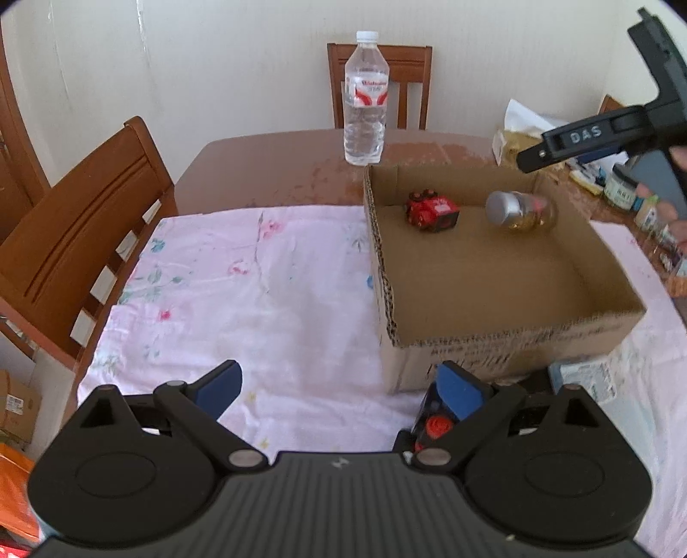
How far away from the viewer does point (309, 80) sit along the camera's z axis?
1039 millimetres

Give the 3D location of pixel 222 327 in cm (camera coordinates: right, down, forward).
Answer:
(-11.0, 3.7, 28.4)

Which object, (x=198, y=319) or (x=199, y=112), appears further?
(x=199, y=112)

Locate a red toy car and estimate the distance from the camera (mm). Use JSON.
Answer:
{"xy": [431, 210], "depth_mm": 337}

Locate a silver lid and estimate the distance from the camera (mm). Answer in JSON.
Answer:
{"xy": [502, 209], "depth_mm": 322}

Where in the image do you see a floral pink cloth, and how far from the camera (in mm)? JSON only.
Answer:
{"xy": [241, 292], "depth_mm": 312}

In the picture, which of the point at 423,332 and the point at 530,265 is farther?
the point at 530,265

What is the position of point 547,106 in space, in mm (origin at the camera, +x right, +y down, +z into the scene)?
(947, -830, 1052)

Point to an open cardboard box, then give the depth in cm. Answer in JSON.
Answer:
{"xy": [515, 343], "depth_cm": 19.4}

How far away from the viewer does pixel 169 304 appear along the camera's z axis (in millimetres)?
304

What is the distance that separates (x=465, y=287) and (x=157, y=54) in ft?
4.540

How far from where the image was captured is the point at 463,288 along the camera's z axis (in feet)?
0.975

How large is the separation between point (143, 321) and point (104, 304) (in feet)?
0.290

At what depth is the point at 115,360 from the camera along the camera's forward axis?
0.257m

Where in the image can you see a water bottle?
[365, 99]

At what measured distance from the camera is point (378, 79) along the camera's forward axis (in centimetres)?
38.4

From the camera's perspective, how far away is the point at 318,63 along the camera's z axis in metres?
0.987

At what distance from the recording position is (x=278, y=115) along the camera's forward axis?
1142 millimetres

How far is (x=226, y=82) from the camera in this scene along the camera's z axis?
1.012 m

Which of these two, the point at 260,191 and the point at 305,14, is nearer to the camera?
the point at 260,191

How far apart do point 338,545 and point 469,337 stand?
0.561 ft

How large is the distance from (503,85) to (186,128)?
1.366m
